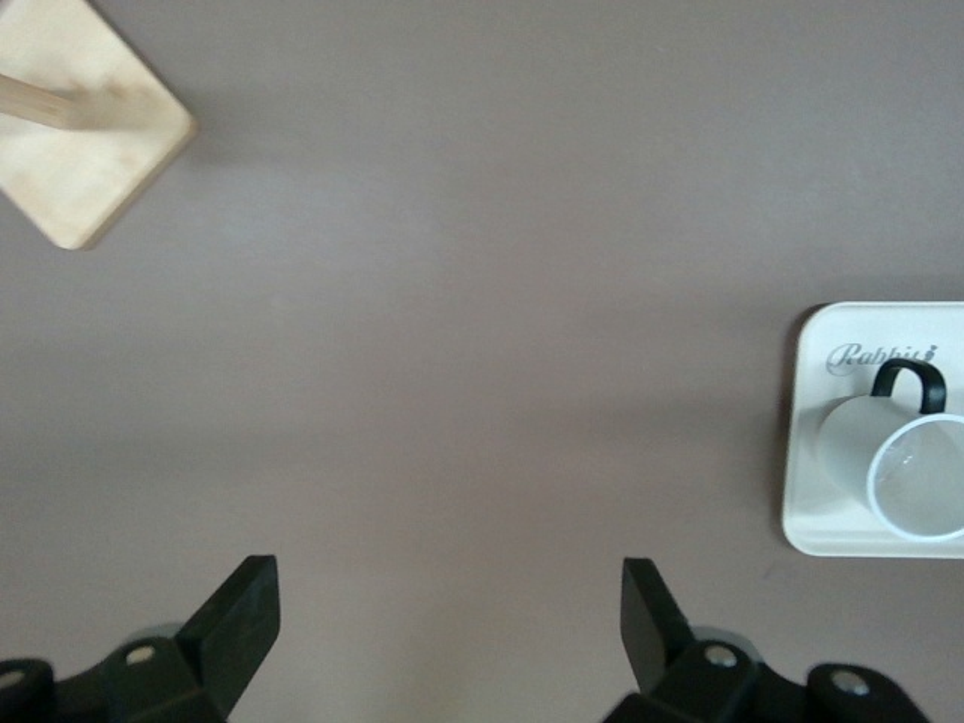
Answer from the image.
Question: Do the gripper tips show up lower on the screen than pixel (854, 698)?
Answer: no

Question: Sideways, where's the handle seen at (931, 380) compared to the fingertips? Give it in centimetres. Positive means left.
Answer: -32.7

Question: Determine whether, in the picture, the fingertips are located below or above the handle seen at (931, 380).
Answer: below

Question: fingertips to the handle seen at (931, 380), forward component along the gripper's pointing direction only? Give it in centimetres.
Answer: 25.2

